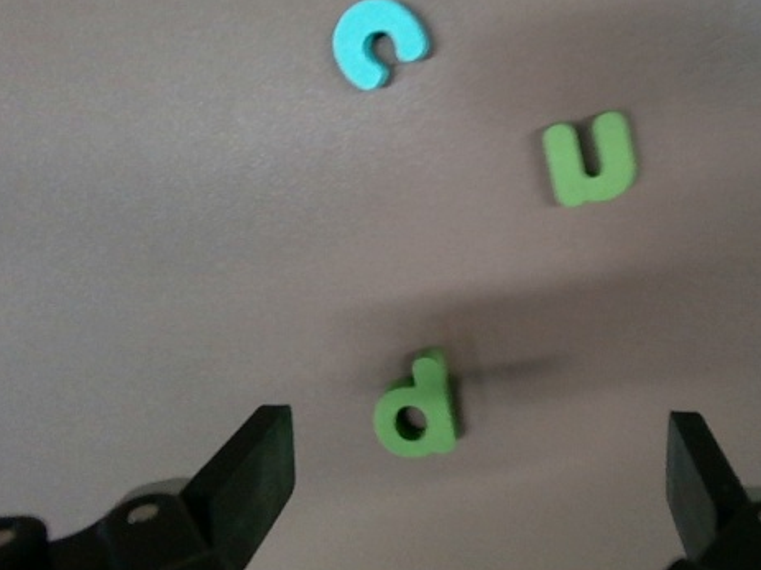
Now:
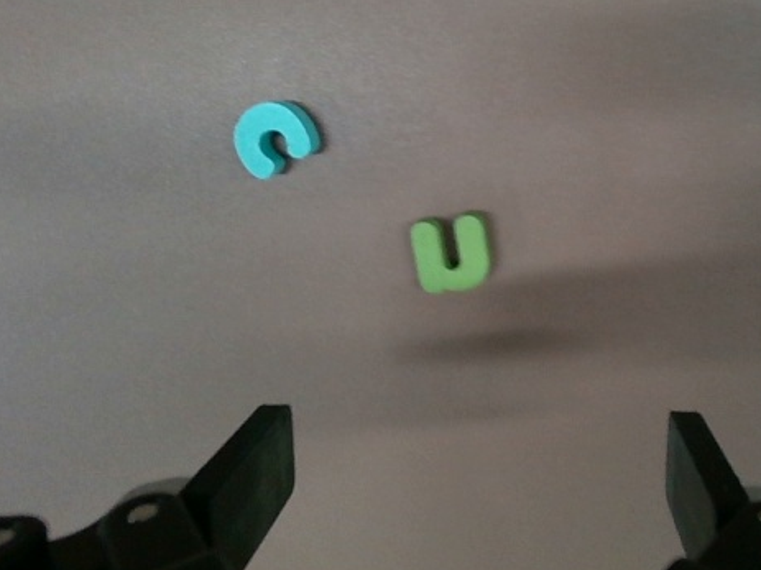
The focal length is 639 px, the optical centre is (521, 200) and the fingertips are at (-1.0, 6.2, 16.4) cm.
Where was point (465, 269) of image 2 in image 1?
[607, 176]
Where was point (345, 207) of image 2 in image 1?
[463, 118]
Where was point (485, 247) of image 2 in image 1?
[630, 150]
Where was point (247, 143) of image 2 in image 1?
[348, 47]
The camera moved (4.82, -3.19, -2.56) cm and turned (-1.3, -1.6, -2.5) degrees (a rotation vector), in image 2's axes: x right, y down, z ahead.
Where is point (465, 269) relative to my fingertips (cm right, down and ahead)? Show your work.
Match in image 1: (607, 176)
Lens distortion: small
Without the rotation = (607, 176) rotated by (1.3, 1.6, 2.5) degrees = (627, 166)
Parallax in x = 627 - 465 = 162 px
Pixels from centre = 627 - 521 = 106 px
Depth = (focal length · move right - pixels from centre · move ahead) / parallax = (639 · 4.82 - 106 · (-2.56)) / 162 = (3079.98 - (-271.36)) / 162 = 3351.34 / 162 = 20.7 cm
Right of the camera = (x - centre x) · depth / focal length = (465 - 521) · 20.7 / 639 = -1.8 cm
Down from the camera = (y - centre y) · depth / focal length = (269 - 200) · 20.7 / 639 = 2.2 cm
From the fingertips = (right, down, depth) - fingertips = (-1.8, 2.2, 20.7) - (-1.0, 6.2, 16.4) = (-0.8, -4.0, 4.3) cm
If I closed now, would that point be between the fingertips? no
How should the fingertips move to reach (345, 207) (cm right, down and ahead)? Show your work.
Match in image 1: (463, 118)
Lens distortion: small
Without the rotation = (463, 118) rotated by (1.3, 1.6, 2.5) degrees = (485, 101)
Parallax in x = 485 - 345 = 140 px
Pixels from centre = 485 - 521 = -36 px
Depth = (focal length · move right - pixels from centre · move ahead) / parallax = (639 · 4.82 - (-36) · (-2.56)) / 140 = (3079.98 - 92.16) / 140 = 2987.82 / 140 = 21.3 cm
Right of the camera = (x - centre x) · depth / focal length = (345 - 521) · 21.3 / 639 = -5.9 cm
Down from the camera = (y - centre y) · depth / focal length = (207 - 200) · 21.3 / 639 = 0.2 cm
From the fingertips = (right, down, depth) - fingertips = (-5.9, 0.2, 21.3) - (-1.0, 6.2, 16.4) = (-4.9, -6.0, 4.9) cm
If I closed now, would that point be between the fingertips? no
